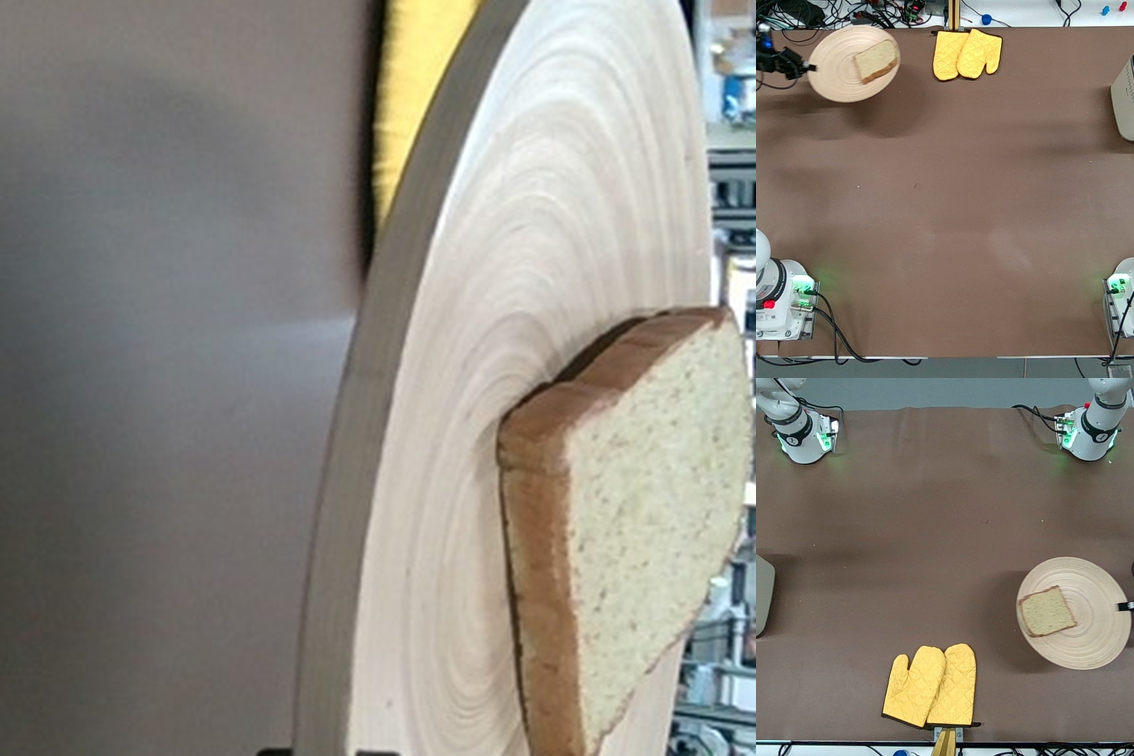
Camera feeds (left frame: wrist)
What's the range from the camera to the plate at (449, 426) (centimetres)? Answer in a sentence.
From the viewpoint of this photo, the plate at (449, 426) is 22.7 cm away.
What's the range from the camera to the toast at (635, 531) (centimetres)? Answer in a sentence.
From the viewpoint of this photo, the toast at (635, 531) is 28.6 cm away.
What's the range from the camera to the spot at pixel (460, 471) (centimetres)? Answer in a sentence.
From the viewpoint of this photo, the spot at pixel (460, 471) is 23.3 cm away.
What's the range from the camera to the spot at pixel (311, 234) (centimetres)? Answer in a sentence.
From the viewpoint of this photo, the spot at pixel (311, 234) is 51.1 cm away.
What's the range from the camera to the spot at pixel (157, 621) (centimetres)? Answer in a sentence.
From the viewpoint of this photo, the spot at pixel (157, 621) is 39.8 cm away.
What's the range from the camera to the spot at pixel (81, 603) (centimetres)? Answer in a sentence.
From the viewpoint of this photo, the spot at pixel (81, 603) is 35.3 cm away.
